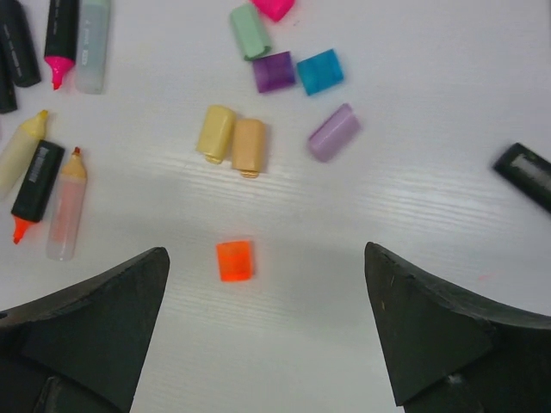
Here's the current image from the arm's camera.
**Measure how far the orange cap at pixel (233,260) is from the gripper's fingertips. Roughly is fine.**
13 cm

